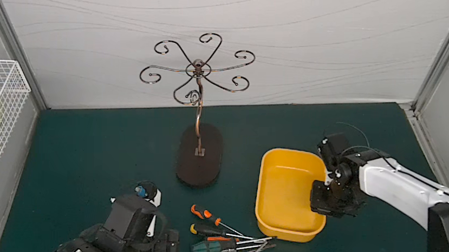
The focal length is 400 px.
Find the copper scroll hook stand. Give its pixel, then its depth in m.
(189, 92), 0.798 m
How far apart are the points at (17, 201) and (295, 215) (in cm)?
71.5
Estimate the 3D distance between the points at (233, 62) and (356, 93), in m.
0.544
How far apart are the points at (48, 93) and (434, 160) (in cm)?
117.2
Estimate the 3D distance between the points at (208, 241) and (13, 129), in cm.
47.4
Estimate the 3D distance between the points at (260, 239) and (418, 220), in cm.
42.6
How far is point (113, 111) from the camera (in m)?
1.321
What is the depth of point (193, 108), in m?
0.963
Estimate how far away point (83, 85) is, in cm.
119.2
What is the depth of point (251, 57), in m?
0.877
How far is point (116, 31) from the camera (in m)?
1.051
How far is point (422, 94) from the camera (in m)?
1.218
